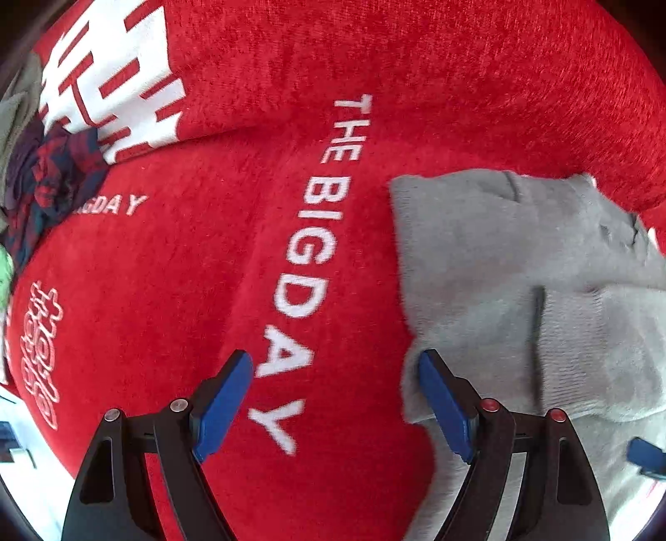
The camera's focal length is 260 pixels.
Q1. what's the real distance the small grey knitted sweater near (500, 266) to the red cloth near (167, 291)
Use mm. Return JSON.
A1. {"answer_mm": 230}

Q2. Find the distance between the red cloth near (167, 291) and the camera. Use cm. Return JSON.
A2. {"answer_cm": 17.2}

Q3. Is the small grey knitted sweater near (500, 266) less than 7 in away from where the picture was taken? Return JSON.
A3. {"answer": true}

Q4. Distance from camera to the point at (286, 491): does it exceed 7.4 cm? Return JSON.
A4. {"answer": true}

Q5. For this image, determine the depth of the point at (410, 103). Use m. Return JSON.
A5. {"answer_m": 0.169}

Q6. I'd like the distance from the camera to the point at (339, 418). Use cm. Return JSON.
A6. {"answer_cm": 12.7}

